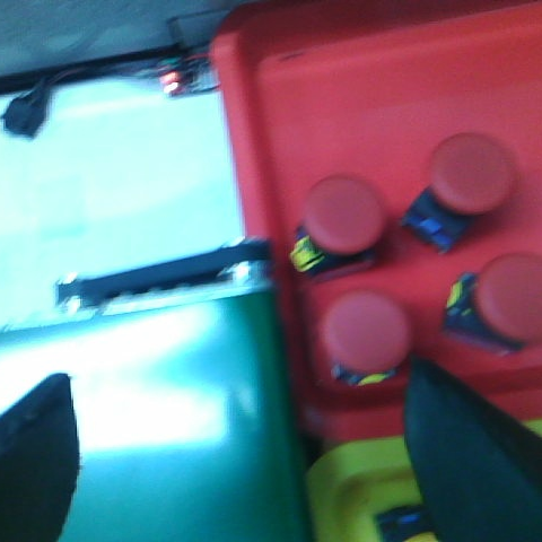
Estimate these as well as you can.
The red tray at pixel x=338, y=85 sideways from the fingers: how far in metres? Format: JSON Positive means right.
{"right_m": 0.064}

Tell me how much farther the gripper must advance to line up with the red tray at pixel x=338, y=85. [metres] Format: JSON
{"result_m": 0.269}

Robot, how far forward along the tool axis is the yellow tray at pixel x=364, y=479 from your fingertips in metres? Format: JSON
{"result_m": 0.119}

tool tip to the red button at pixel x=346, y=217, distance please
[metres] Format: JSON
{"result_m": 0.148}

